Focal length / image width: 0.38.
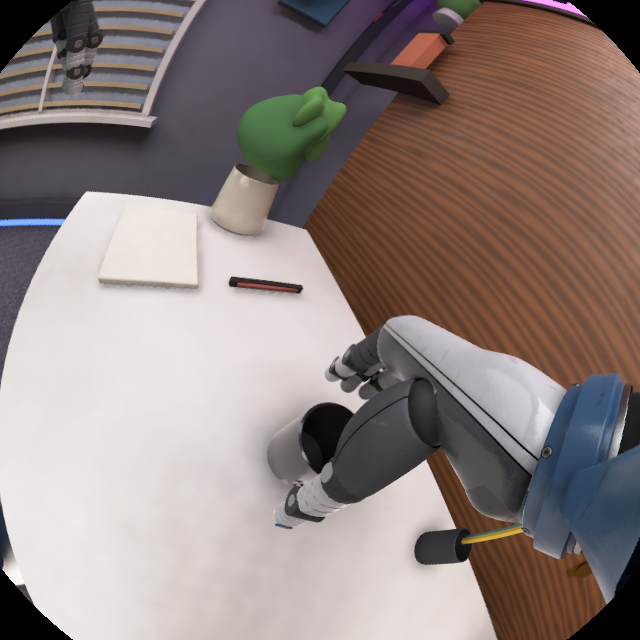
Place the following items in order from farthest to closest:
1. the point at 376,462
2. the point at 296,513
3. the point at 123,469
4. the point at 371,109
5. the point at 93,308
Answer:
1. the point at 371,109
2. the point at 93,308
3. the point at 123,469
4. the point at 296,513
5. the point at 376,462

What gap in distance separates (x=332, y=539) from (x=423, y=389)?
0.981 ft

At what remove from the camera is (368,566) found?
0.216m

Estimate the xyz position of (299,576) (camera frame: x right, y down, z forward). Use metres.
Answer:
(-0.025, 0.313, 0.178)

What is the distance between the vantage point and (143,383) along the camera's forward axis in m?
0.243

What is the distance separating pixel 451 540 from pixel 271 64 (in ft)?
6.602

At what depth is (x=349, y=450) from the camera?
4.08 inches

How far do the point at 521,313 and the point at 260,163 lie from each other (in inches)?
25.31

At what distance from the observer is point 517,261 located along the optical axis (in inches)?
16.53

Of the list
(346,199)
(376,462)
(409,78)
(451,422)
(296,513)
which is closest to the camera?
(451,422)

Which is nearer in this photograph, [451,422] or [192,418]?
[451,422]

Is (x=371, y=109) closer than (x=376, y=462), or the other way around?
(x=376, y=462)

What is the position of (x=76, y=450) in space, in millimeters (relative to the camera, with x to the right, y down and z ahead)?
(-267, 143, 142)

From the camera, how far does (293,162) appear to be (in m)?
0.440

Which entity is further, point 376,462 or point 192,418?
point 192,418

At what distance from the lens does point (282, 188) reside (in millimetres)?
1672

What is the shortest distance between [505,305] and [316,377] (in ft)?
1.492

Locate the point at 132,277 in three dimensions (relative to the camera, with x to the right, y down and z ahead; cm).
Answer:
(-29.6, -6.7, 30.1)

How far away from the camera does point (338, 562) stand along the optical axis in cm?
20.9

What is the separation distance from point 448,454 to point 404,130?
3.113 feet

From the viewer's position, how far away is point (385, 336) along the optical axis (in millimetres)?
154

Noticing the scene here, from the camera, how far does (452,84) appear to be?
45.7cm

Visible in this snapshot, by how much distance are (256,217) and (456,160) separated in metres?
0.581
